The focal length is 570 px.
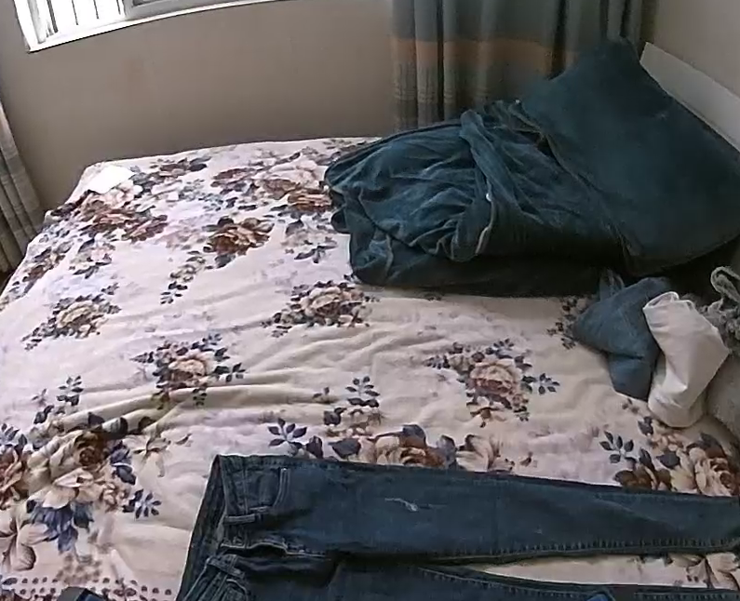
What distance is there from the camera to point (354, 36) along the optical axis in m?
1.93

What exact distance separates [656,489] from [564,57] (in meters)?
1.56

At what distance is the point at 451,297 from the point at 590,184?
466 millimetres

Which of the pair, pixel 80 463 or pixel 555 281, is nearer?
pixel 80 463

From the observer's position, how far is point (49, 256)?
149.0 centimetres

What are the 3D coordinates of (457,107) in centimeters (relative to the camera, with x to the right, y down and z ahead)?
(31.7, -71.7, 199.6)

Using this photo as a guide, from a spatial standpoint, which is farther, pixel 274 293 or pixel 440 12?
pixel 440 12

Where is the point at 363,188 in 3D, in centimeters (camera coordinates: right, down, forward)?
(-1.5, -29.3, 146.3)

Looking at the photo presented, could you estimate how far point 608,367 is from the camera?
1089mm

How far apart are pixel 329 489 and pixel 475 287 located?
59.1 centimetres

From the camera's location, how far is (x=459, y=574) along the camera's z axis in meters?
0.74

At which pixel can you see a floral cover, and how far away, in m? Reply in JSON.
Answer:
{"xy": [173, 351], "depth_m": 1.127}

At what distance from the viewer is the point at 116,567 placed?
0.74m

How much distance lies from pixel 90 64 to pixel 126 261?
1092 mm

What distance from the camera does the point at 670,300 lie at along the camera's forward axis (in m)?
1.08

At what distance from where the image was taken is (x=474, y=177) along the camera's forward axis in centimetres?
135.6

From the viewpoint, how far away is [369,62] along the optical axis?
6.525 feet

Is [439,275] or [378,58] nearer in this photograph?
[439,275]
